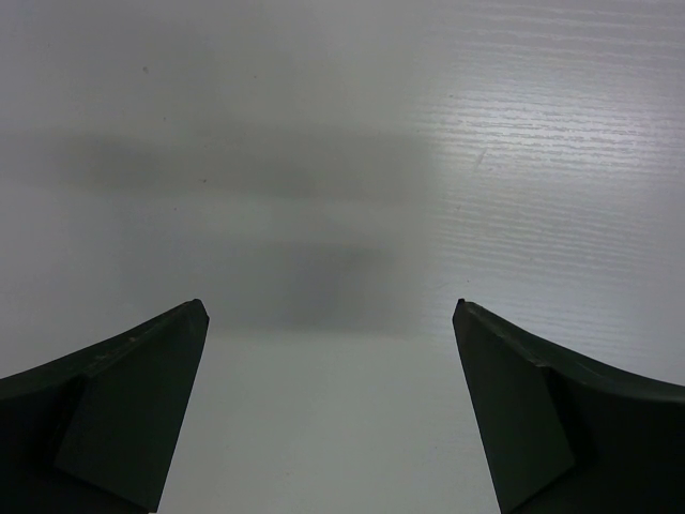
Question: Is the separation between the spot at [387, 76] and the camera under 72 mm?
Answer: Nope.

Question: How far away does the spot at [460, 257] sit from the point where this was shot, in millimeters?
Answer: 201 mm.

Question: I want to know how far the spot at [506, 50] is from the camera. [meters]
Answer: 0.170 m.

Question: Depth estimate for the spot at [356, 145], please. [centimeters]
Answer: 18.6 cm.

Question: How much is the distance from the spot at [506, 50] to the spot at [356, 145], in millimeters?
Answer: 72 mm.

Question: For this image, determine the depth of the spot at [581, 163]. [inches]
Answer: 7.2 in.

